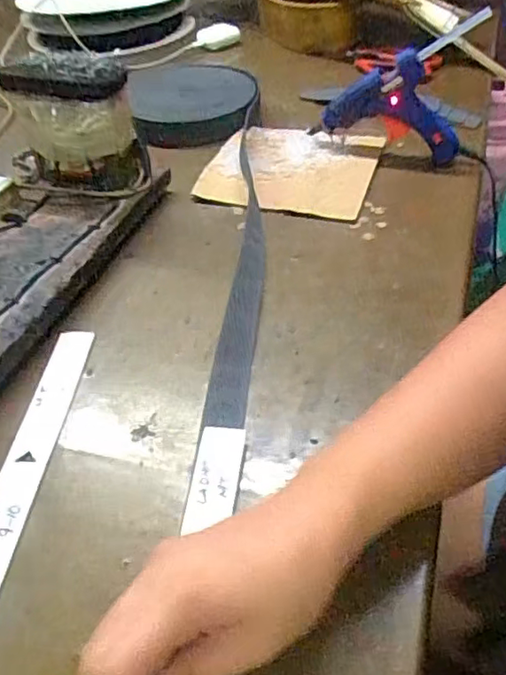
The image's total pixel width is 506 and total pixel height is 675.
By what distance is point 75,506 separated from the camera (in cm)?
32.2

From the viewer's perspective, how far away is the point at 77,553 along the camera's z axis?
303 mm

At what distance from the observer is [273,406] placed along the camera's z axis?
36.7cm

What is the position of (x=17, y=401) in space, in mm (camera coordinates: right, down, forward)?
(-156, 43, 385)

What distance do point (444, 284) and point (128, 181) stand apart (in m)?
0.284

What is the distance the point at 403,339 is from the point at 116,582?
243mm

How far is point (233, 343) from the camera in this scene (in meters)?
0.397

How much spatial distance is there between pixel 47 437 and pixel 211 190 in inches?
11.89

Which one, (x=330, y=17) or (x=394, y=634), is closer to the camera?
(x=394, y=634)

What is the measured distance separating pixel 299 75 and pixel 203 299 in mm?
555

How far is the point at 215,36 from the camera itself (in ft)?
2.775

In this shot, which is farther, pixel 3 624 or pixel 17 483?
pixel 17 483

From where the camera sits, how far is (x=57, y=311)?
16.42 inches

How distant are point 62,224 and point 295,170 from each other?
0.236 metres

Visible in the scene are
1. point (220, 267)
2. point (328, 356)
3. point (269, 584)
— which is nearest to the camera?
point (269, 584)

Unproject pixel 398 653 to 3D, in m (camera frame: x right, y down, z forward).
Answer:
(0.066, 0.143, 0.255)

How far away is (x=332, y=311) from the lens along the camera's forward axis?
17.03 inches

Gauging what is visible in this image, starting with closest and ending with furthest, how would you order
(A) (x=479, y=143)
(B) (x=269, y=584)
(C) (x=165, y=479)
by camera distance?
(B) (x=269, y=584) < (C) (x=165, y=479) < (A) (x=479, y=143)

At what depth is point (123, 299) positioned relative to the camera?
451 millimetres

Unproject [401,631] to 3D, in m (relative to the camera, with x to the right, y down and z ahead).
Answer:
(0.069, 0.135, 0.261)

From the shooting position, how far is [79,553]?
0.992 feet

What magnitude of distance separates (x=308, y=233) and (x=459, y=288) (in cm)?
13.5

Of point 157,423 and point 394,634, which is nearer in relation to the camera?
point 394,634
